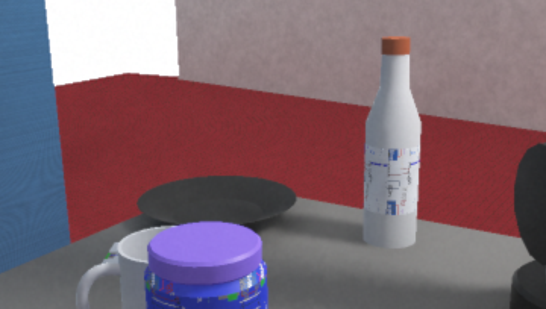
Need depth of the bottle seen at (392, 153) from the camera.
74.6 cm

Let me know the depth of the plate seen at (217, 200).
93.2 cm

Could you estimate how far pixel (534, 302) is from the camera?
57.8 cm

Please determine how far apart pixel (389, 100) and pixel (534, 302) are.
26.2 cm

Quick one: depth of pixel (372, 271)?
71.4 cm

Distance of pixel (407, 146) from the lens?
74.6 cm

